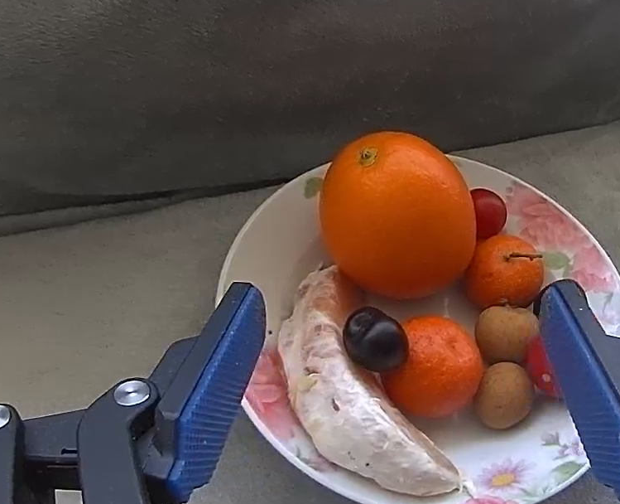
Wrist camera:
Tell me how far into the scene the spot at 297,88 sits, measured from the camera. I need it in mm. Leave out the unit.
Answer: 228
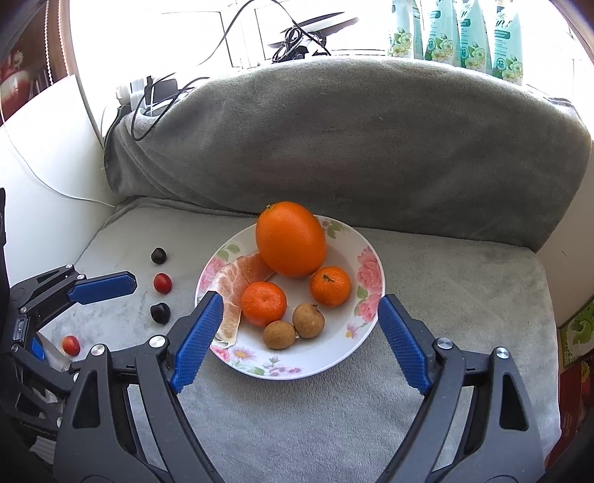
Tell me how far into the scene the spot at 479,219 sits, measured from the camera. I need it in mm. Leave out the unit.
Answer: 205
